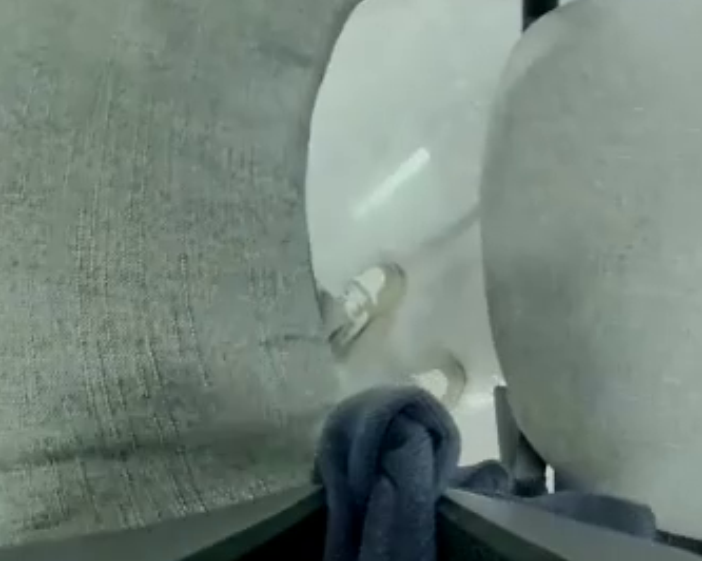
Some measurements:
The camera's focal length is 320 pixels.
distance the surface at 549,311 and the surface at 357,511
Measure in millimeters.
160 mm
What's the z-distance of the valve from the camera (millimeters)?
can't see any valve
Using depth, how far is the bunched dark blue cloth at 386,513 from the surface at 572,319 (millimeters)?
154 mm
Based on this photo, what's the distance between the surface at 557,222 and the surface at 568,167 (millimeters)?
33 mm
